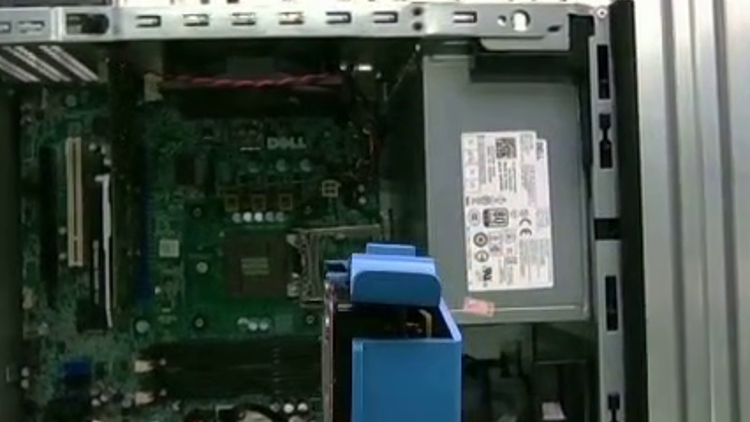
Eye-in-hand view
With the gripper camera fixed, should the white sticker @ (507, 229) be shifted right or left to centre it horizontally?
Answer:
left
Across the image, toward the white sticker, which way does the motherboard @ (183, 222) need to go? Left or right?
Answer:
right
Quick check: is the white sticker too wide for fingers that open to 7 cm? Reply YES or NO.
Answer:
NO
